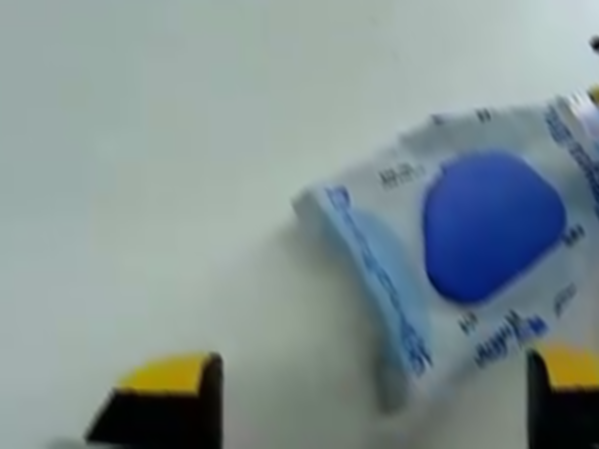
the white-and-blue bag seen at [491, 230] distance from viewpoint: 205 mm
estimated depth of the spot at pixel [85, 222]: 172 mm
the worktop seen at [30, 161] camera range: 172 mm
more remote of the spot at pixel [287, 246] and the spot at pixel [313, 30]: The spot at pixel [313, 30]
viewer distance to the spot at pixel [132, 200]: 180 mm
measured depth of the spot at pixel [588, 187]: 228 mm
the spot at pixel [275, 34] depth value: 225 mm
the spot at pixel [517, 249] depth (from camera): 206 mm
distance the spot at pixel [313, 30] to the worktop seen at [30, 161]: 179 mm
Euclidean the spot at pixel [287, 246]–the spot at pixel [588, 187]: 203 mm
